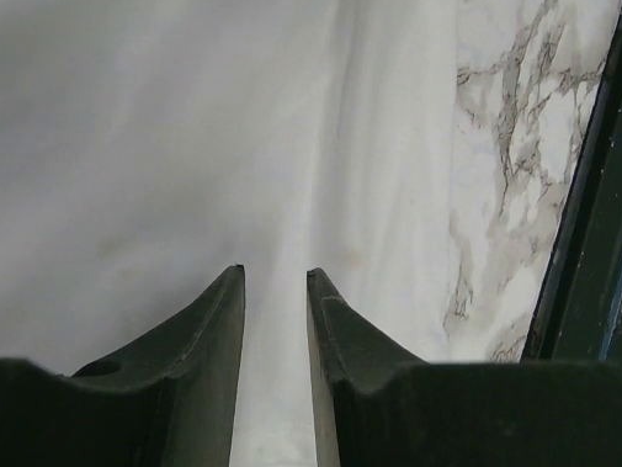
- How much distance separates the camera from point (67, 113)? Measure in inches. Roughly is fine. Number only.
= 6
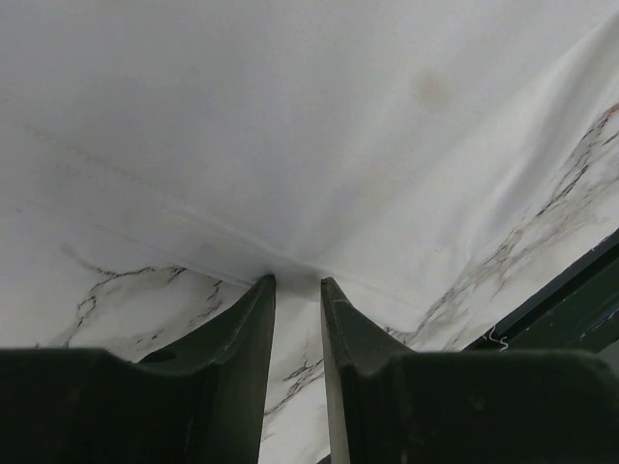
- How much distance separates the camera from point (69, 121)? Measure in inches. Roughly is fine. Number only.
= 4
